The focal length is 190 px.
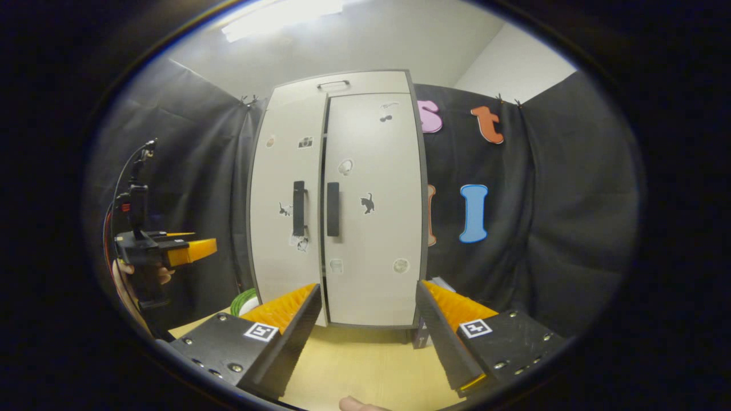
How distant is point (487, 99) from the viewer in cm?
77.6

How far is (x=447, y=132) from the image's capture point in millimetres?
804

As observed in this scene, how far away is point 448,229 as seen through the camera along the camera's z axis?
81.9 centimetres

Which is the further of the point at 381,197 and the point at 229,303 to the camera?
the point at 229,303

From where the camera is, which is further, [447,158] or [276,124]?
[447,158]

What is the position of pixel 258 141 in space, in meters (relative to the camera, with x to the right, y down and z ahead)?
(-0.368, -0.265, 0.504)

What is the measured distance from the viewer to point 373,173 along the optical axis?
45.9 cm

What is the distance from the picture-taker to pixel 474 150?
790 mm

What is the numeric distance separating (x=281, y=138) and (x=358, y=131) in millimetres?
254

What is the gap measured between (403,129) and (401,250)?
374 millimetres

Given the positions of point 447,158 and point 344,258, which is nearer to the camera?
point 344,258

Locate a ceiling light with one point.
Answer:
(280, 17)

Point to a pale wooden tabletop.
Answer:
(366,365)

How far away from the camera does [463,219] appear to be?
2.654 ft

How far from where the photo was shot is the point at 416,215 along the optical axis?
44.9cm

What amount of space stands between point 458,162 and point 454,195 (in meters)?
0.192

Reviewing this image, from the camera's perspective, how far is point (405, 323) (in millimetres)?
438

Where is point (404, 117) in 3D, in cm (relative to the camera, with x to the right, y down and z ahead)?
(11.0, -30.3, 46.1)

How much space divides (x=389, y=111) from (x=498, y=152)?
28.69 inches
